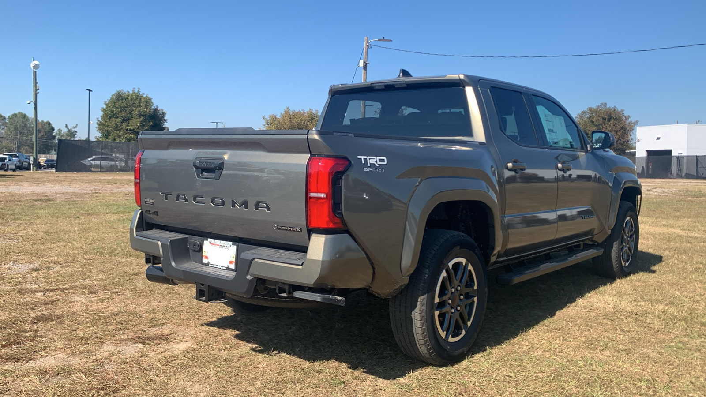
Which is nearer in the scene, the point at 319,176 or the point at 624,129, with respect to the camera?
the point at 319,176

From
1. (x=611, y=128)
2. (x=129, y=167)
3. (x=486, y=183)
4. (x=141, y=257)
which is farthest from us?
(x=611, y=128)

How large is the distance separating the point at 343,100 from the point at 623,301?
323 cm

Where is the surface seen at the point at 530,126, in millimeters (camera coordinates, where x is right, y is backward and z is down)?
(1568, -4793, -633)

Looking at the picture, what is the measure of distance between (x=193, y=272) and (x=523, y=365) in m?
2.19

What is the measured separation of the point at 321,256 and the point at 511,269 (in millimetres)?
2196

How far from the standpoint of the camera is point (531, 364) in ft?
11.7

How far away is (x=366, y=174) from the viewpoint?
2.98 meters

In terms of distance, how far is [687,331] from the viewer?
424cm

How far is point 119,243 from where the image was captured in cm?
771

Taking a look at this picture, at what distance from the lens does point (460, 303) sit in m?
3.63

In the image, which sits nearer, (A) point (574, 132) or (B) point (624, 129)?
(A) point (574, 132)

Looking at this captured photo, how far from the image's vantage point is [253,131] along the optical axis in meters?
3.14

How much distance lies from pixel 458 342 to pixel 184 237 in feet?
6.34

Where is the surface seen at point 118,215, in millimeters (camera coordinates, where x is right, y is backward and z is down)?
(-4787, -11062, 346)

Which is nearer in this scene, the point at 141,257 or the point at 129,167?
the point at 141,257

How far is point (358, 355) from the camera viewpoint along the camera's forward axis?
12.1 feet

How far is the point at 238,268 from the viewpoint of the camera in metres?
3.10

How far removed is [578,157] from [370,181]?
306 cm

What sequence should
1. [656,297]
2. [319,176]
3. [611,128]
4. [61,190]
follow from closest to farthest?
[319,176]
[656,297]
[61,190]
[611,128]

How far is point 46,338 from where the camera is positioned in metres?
3.89

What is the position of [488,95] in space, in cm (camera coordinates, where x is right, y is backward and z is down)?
(108, -434, -82)

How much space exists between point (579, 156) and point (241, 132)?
3.52 metres
